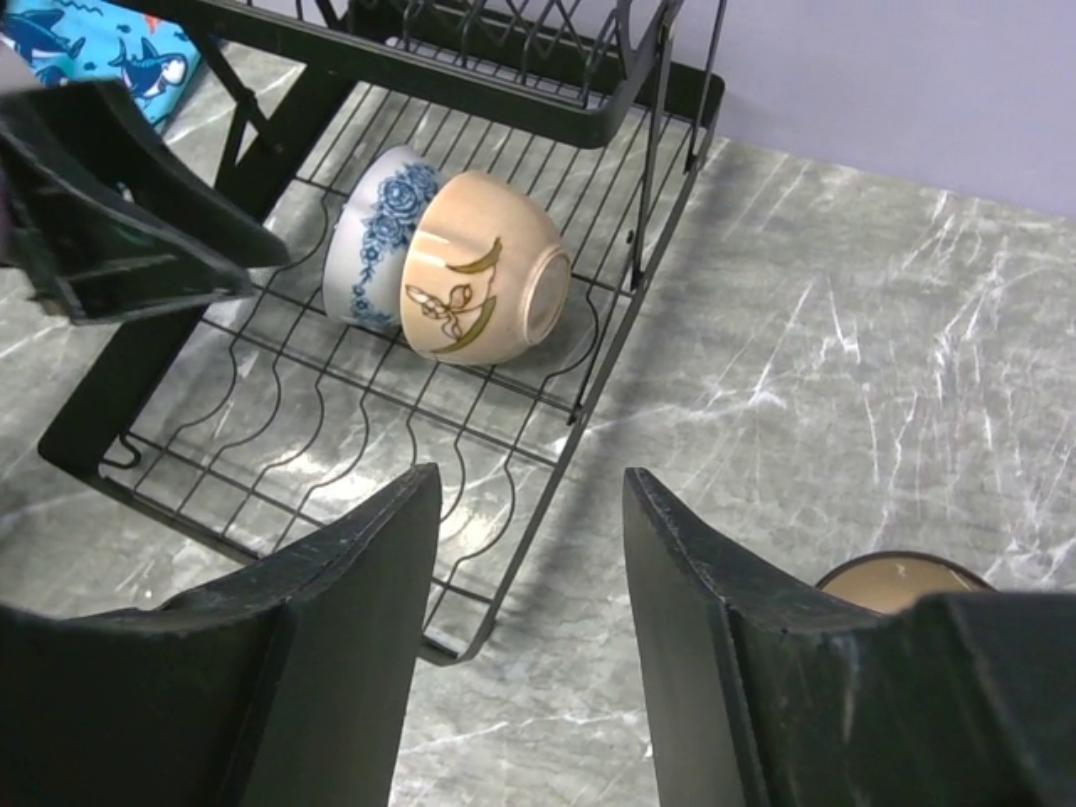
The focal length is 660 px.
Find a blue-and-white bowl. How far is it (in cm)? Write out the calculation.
Pixel: (387, 205)
Edges: (352, 323), (407, 147)
Size in pixels = sqrt((407 - 352)^2 + (323 - 147)^2) = 184 px
True size ≈ 10.7 cm
Distance from the camera = focal length * true size / size in pixels = 660 * 10.7 / 184 = 38.4 cm
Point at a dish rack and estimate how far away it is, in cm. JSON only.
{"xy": [241, 421], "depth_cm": 45.9}
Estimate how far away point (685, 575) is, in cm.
8.5
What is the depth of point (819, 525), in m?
0.41
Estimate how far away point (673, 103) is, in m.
0.47
